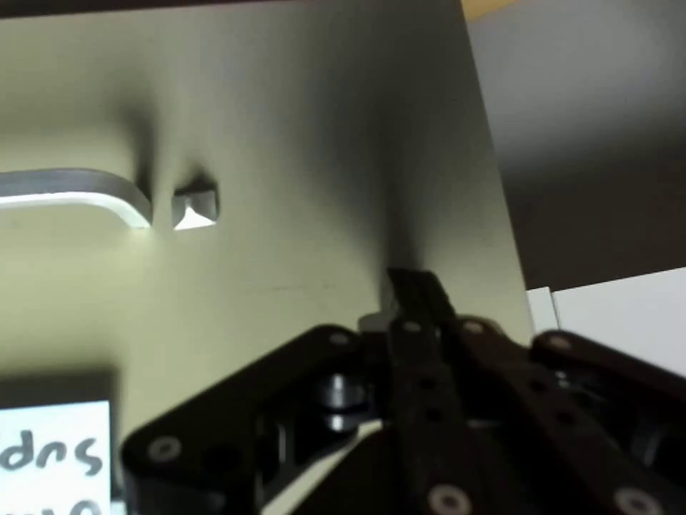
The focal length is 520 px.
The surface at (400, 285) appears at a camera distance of 16 cm.
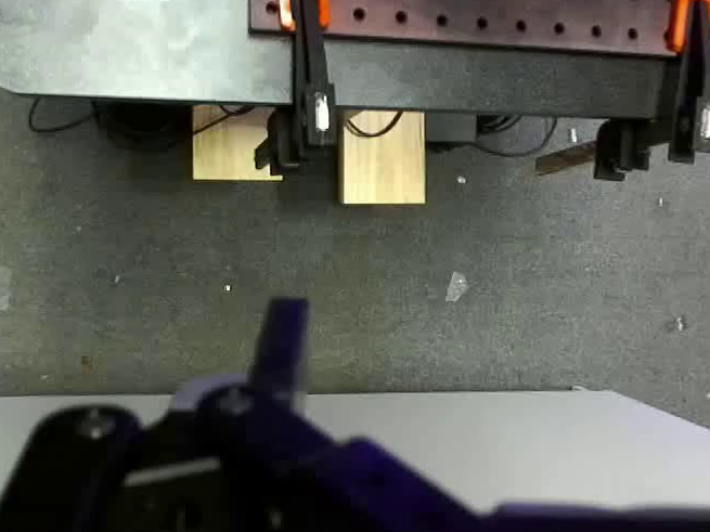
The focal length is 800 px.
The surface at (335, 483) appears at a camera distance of 9 cm.
